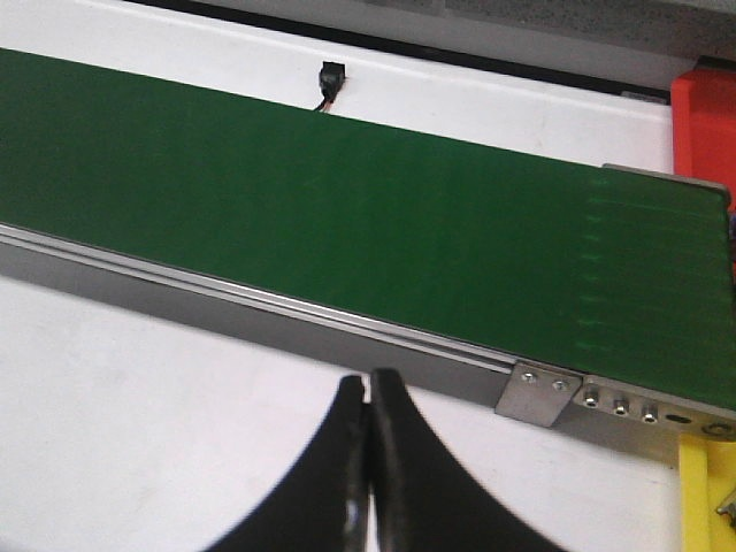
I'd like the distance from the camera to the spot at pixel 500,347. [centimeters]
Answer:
28.5 centimeters.
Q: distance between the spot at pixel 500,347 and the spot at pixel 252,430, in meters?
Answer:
0.156 meters.
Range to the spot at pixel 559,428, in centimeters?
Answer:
33.3 centimeters.
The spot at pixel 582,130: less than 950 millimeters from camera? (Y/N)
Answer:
Y.
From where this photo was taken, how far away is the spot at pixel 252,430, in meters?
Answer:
0.335 meters.
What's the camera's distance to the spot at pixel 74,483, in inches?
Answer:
12.5 inches.
